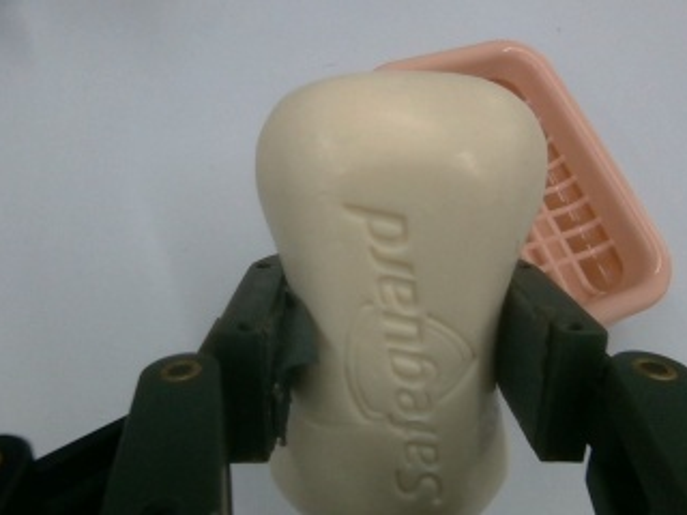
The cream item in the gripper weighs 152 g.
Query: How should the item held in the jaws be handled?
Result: Grip it firmly but gently so it doesn't slip
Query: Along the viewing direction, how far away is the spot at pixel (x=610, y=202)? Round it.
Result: 17 cm
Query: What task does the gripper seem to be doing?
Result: Moving a bar between its jaws
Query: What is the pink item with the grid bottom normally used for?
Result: Holding things while they drain
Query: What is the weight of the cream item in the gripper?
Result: 152 g
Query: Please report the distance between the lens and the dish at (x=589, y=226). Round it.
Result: 17 cm
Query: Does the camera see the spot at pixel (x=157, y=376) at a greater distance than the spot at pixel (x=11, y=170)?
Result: No
